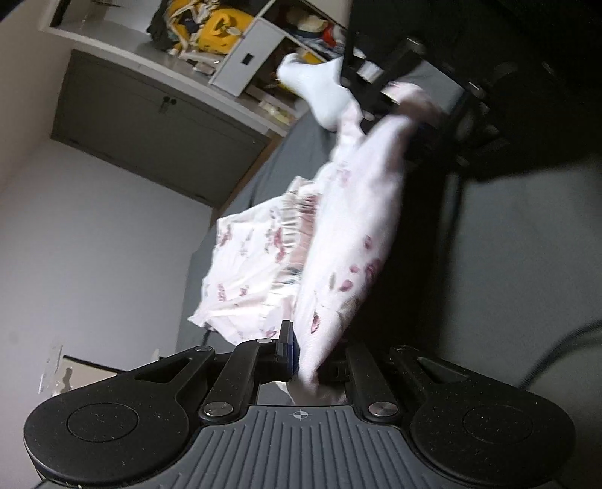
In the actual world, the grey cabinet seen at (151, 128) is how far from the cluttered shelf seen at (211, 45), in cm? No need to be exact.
94 centimetres.
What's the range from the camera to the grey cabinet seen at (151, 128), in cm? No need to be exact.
188 centimetres.
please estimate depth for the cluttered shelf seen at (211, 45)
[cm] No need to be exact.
125 centimetres.
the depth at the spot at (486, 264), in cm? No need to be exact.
17 centimetres.
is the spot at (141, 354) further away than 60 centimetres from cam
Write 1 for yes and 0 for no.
1
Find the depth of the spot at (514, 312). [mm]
143 millimetres.
